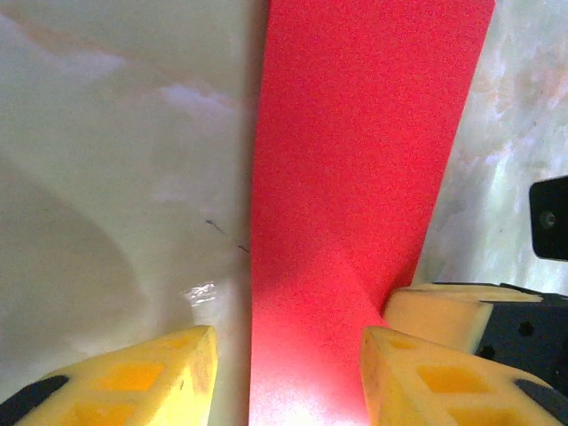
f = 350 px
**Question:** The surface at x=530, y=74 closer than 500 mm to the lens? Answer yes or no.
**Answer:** yes

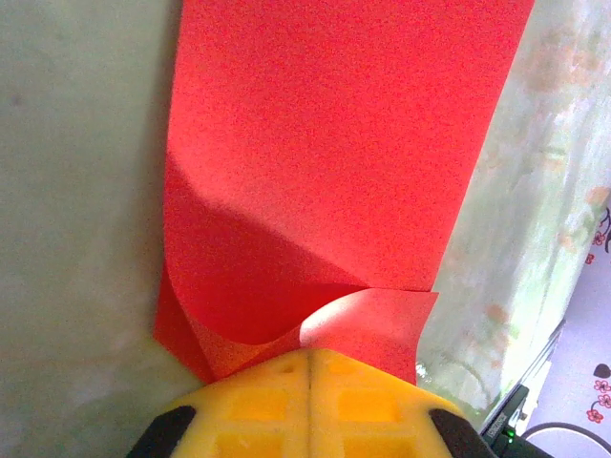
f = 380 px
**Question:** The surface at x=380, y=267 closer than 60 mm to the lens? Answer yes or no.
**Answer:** no

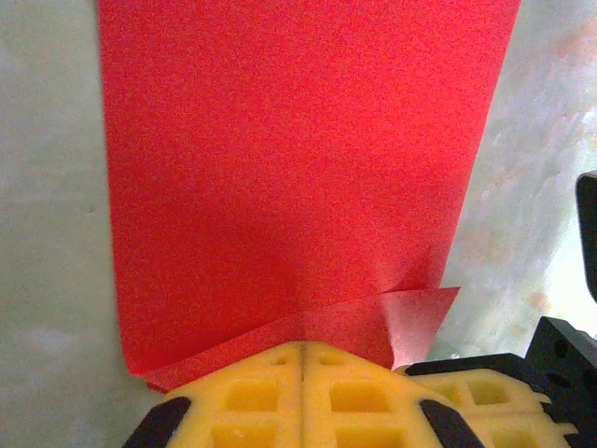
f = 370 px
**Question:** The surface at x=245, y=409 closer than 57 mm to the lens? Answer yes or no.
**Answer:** no

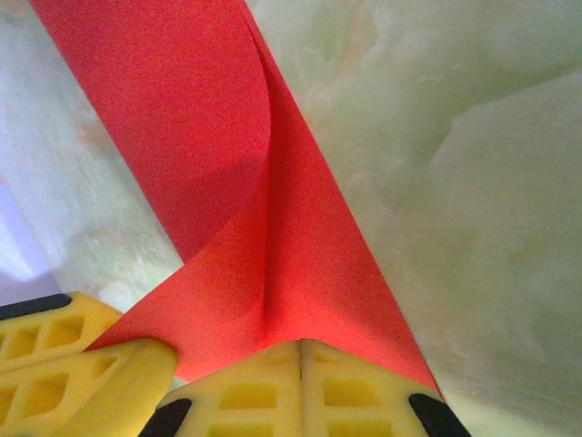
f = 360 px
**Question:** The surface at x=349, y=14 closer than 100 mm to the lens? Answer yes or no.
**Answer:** yes

